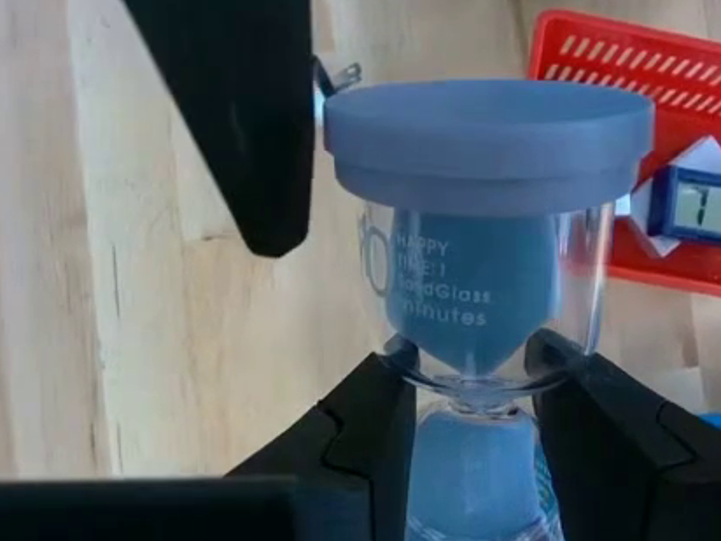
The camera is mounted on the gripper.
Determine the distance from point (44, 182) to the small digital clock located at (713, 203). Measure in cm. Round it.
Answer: 33
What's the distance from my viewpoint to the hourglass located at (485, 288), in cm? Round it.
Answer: 7
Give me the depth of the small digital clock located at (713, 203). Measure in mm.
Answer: 261
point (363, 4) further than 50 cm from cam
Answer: no
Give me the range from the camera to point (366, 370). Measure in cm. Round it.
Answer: 9
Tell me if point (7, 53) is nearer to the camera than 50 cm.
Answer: yes
